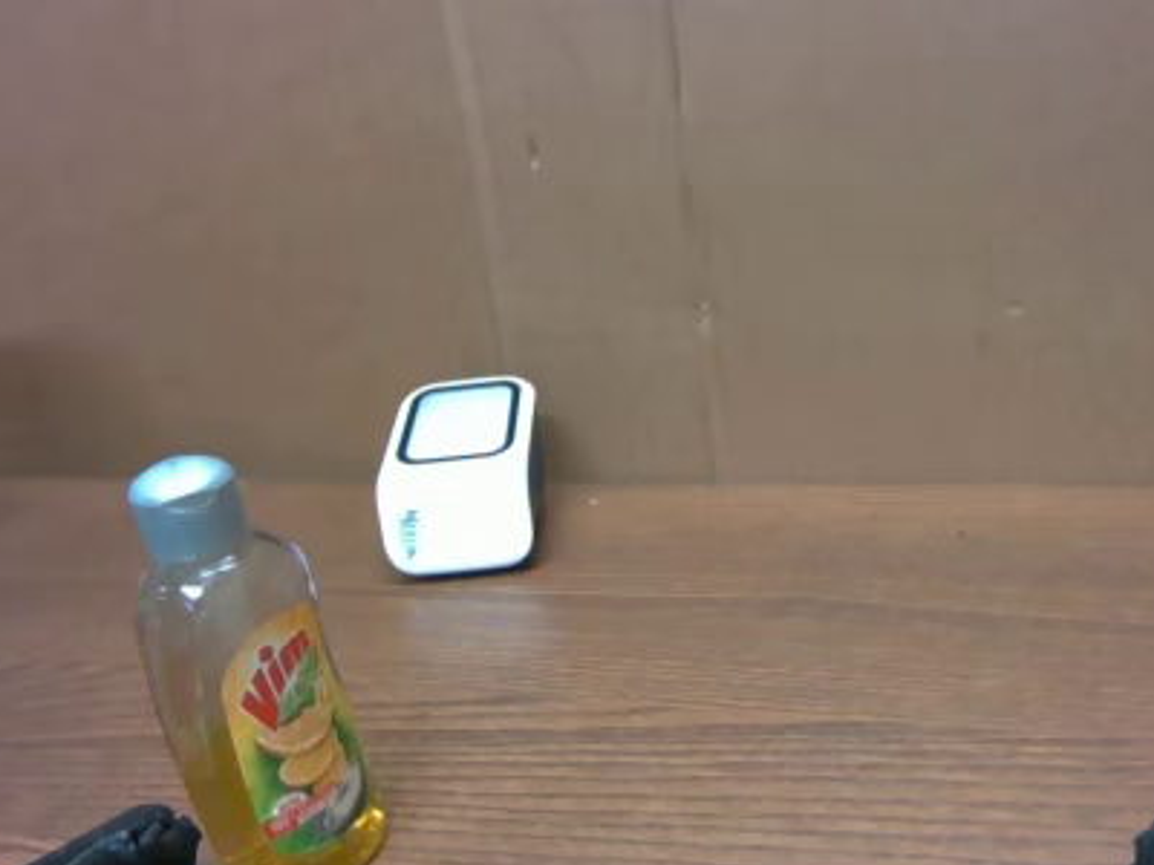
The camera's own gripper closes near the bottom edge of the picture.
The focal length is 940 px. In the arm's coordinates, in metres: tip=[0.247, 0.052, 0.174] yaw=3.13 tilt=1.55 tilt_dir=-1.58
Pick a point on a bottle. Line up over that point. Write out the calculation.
Bottle: pixel (246, 690)
Where the gripper would land: below the image
Offset right in the image ≈ -0.154 m
Offset up in the image ≈ 0.176 m
Image right, in the arm's axes = (cos(yaw), sin(yaw)) = (cos(3.13), sin(3.13)) = (-1.000, 0.012)
Image up, in the arm's axes = (-sin(yaw), cos(yaw)) = (-0.012, -1.000)
Move = offset right × image right + offset up × image up = -0.154 × (-1.000, 0.012) + 0.176 × (-0.012, -1.000) = (0.152, -0.178) m
Target = tip + move = (0.247, 0.052) + (0.152, -0.178) = (0.399, -0.126) m
Distance to move = √(0.152² + (-0.178)²) = 0.234 m
Already lined up (within 0.02 m)? 0.234 ≥ 0.02, so no
